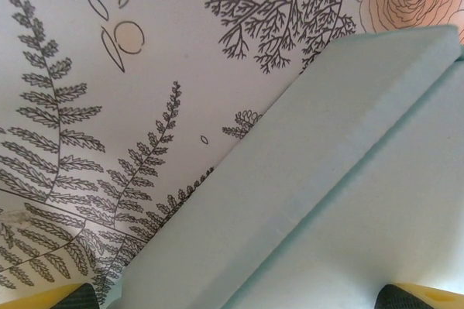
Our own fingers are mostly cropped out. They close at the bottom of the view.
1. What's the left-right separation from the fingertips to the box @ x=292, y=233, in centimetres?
1.1 right
